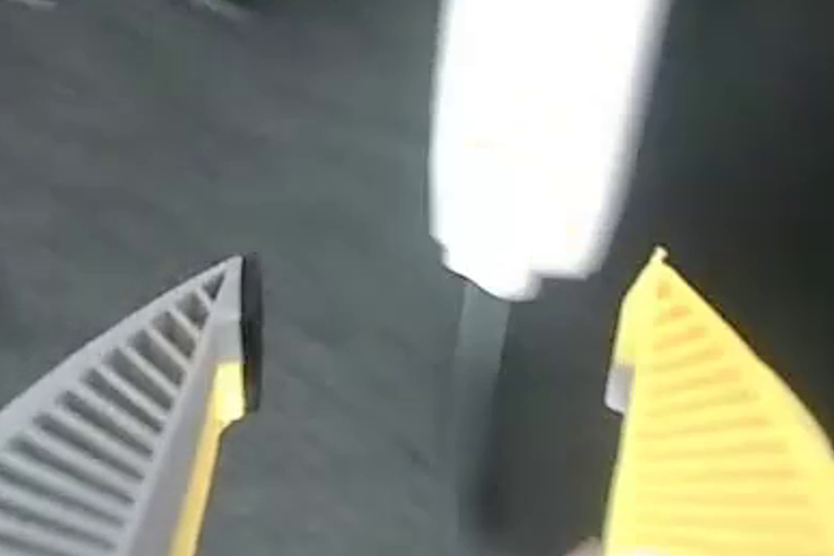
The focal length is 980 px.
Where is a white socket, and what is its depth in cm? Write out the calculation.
Pixel: (541, 85)
Endpoints: (434, 89), (644, 110)
Size in the image = √((644 − 434)² + (110 − 89)²) = 211 px
Real size ≈ 3.5 cm
Distance = focal length × real size / size in the image = 980 × 3.5 / 211 = 16.3 cm
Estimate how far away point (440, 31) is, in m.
0.162
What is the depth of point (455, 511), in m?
0.190
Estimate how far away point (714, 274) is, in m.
0.170
